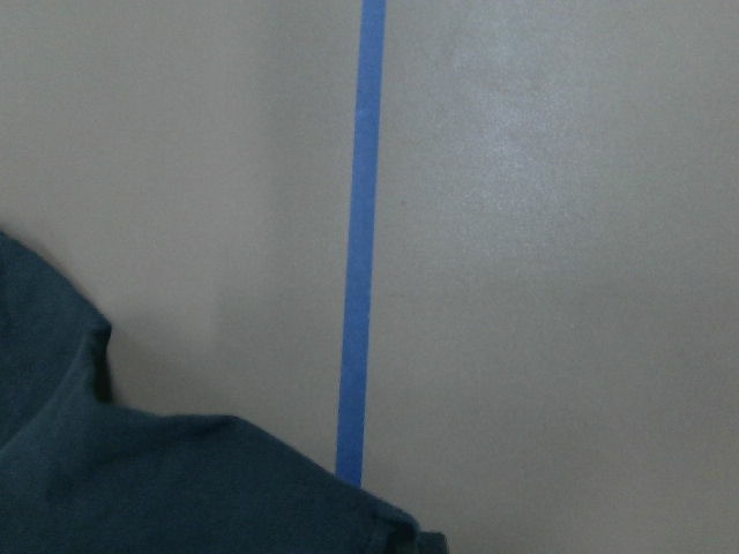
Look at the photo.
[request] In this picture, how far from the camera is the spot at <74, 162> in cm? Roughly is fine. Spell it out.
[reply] twenty-three centimetres
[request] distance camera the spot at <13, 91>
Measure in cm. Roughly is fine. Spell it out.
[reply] twenty-four centimetres
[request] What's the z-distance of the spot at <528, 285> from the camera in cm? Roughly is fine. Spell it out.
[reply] twenty centimetres
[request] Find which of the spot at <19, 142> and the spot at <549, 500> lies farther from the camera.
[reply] the spot at <19, 142>
